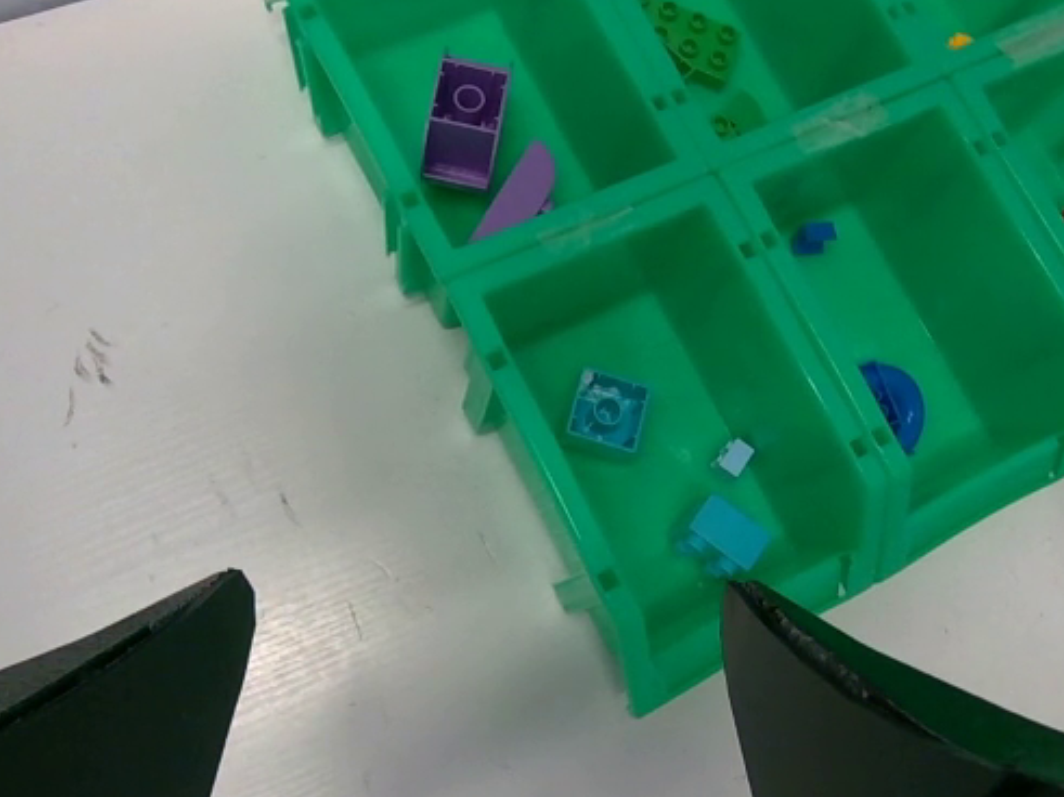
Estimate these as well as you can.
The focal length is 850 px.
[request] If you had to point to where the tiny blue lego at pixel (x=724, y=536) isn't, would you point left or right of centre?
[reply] left
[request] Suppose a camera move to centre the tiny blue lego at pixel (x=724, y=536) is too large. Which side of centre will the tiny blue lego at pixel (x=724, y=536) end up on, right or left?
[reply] left
